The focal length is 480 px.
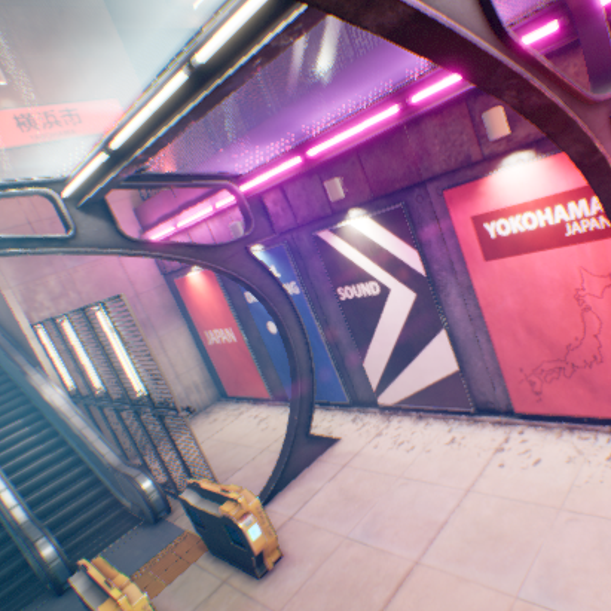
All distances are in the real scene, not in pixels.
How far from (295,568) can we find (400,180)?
668 cm

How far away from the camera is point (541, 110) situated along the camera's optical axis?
3559 millimetres

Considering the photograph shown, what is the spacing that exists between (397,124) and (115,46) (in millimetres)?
13880

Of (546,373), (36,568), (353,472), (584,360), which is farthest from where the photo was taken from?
(36,568)

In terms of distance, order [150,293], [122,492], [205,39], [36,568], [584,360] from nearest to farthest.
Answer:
1. [205,39]
2. [584,360]
3. [36,568]
4. [122,492]
5. [150,293]

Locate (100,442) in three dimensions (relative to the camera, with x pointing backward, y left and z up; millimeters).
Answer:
(-12515, 4862, -3335)

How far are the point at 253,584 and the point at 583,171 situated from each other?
7.48m

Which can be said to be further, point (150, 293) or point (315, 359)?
point (150, 293)

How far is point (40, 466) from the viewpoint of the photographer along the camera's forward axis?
13.2 metres

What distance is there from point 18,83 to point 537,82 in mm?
16056

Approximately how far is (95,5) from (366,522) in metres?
17.7

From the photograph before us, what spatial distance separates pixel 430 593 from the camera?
236 inches

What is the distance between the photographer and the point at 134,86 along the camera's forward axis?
55.9 ft

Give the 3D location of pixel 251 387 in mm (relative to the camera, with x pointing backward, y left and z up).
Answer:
(-15500, 1549, -2583)

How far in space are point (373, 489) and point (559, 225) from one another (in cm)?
557

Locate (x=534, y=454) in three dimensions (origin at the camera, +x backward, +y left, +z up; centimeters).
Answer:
(-754, -388, -250)

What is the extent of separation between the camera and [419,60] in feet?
23.8

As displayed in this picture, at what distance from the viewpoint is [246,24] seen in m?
4.17

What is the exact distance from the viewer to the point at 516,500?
6.78m

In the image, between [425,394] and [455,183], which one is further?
[425,394]

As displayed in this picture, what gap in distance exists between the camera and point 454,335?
893 cm

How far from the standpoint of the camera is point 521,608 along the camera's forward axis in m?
5.21

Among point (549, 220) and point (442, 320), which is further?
point (442, 320)
